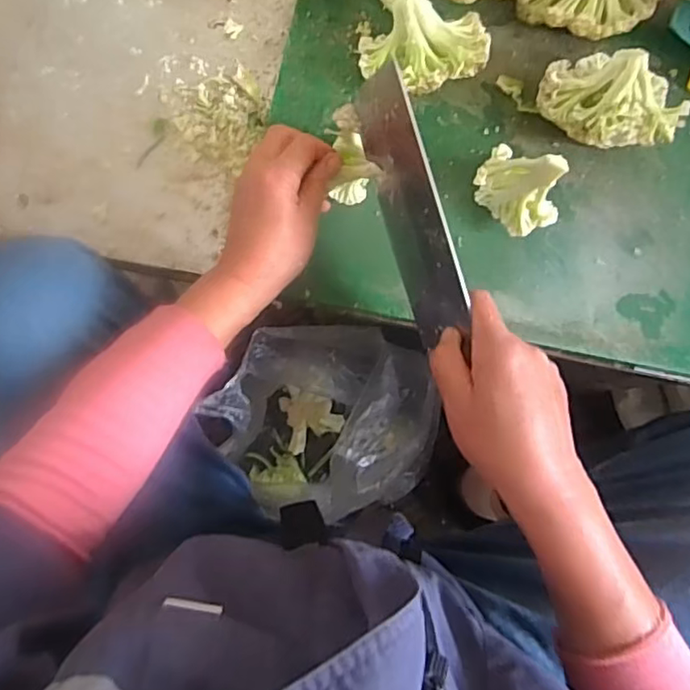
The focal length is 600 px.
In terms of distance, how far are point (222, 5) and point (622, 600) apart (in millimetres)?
572

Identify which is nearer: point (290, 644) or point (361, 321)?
point (290, 644)

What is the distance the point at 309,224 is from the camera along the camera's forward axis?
0.444 m

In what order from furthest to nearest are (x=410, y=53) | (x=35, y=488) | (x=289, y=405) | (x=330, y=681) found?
(x=289, y=405), (x=410, y=53), (x=35, y=488), (x=330, y=681)

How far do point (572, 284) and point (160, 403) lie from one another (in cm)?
34.8

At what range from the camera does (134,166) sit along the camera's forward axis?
20.47 inches

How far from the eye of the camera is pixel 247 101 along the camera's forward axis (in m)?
0.529

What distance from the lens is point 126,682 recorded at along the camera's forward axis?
22.4cm

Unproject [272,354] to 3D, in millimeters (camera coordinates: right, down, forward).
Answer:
(-94, 6, 728)

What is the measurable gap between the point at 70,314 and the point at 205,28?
31.1 cm

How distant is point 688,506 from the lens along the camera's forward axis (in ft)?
1.554

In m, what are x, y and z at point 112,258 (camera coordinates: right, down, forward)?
(-0.209, -0.080, 0.507)

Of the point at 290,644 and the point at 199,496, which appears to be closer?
the point at 290,644

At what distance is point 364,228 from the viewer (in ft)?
1.662

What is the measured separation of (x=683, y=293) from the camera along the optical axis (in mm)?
519

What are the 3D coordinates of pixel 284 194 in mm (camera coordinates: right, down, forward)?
(-46, -112, 421)

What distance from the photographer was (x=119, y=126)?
521mm

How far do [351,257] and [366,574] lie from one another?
26.7 centimetres

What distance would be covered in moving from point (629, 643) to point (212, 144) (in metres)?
0.470

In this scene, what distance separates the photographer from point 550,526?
36.2cm

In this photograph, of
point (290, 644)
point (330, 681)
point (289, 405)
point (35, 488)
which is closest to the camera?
point (330, 681)

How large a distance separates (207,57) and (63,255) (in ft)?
0.795

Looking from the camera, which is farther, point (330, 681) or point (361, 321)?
point (361, 321)
